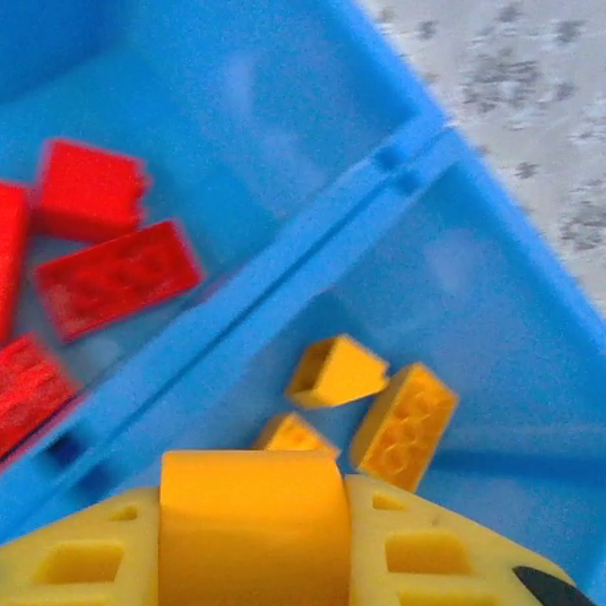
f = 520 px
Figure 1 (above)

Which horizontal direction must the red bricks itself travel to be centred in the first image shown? right
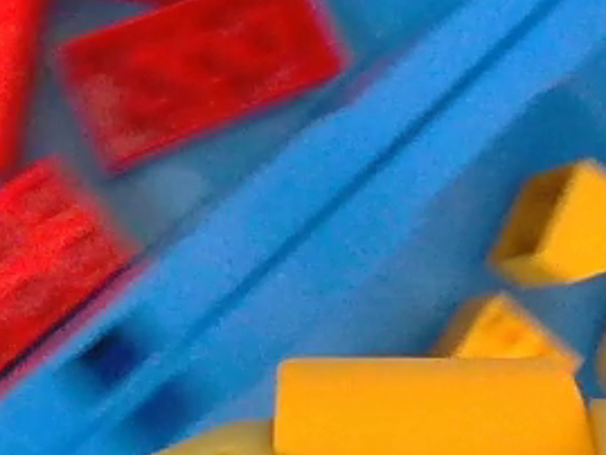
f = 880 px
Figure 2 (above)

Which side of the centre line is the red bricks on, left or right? left
